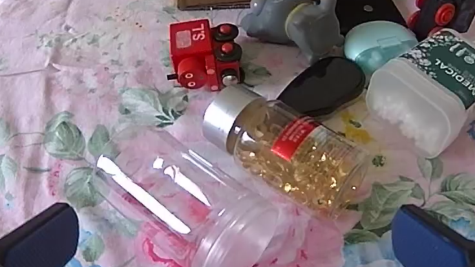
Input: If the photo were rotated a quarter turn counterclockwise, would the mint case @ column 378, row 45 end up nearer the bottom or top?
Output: Top.
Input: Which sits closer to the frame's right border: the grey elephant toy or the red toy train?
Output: The grey elephant toy.
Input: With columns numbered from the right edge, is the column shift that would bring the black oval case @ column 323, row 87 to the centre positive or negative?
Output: Positive.
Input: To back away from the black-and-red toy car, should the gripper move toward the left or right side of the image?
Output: Left.
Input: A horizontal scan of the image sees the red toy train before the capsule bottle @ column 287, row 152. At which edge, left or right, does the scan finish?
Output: Right.
